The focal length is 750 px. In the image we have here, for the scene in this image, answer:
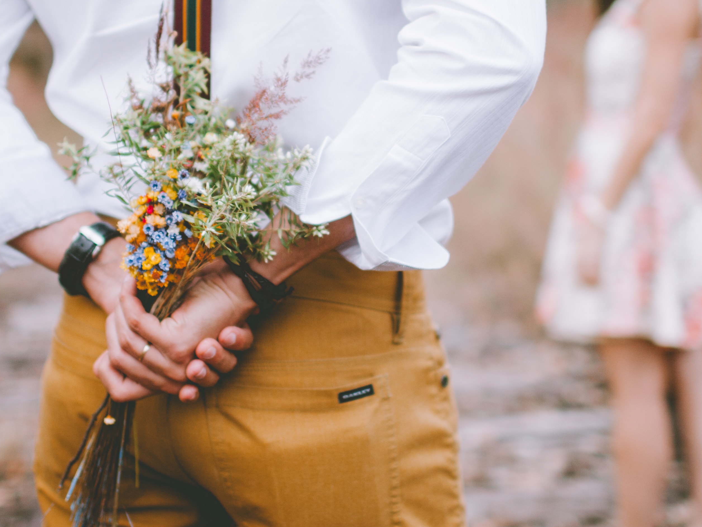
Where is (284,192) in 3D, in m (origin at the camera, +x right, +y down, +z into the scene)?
(-0.10, -0.10, 1.07)

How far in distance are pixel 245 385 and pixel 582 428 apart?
297 centimetres

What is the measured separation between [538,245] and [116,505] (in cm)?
484

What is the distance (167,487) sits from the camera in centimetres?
129

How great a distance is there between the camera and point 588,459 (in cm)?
360

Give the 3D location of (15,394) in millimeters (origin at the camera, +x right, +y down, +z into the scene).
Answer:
(-1810, 695, 4008)

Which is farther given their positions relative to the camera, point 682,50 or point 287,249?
point 682,50

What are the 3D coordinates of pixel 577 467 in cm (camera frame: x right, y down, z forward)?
(100, 89, 355)

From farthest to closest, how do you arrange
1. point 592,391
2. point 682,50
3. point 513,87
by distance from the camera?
point 592,391 → point 682,50 → point 513,87

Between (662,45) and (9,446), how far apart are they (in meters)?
3.14

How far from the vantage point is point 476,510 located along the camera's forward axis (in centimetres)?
319

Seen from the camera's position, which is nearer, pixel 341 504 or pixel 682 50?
pixel 341 504

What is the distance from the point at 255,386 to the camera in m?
1.14

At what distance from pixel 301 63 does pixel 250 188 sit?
0.22m

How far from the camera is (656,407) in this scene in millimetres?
2704

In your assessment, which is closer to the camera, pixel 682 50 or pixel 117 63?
pixel 117 63

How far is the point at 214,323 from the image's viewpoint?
1.09m

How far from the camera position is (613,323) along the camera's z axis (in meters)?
2.61

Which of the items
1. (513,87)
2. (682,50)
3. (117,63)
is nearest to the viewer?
(513,87)

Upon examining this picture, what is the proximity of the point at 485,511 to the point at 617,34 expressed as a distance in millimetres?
1923

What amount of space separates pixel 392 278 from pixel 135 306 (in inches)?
16.0

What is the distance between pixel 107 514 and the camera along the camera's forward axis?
1.27 m

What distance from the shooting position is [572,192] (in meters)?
2.70
